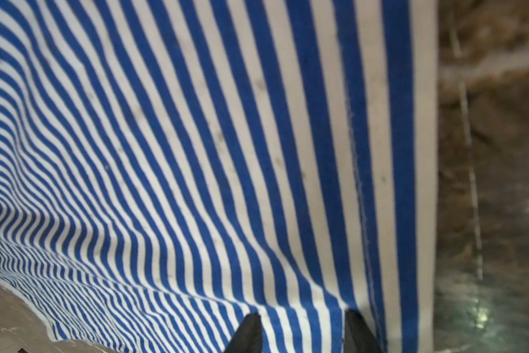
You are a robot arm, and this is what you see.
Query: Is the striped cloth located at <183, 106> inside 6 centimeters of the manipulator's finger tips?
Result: No.
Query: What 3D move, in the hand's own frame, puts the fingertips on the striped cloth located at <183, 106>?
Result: Left 3.6 centimeters, then up 7.1 centimeters, then forward 1.6 centimeters.
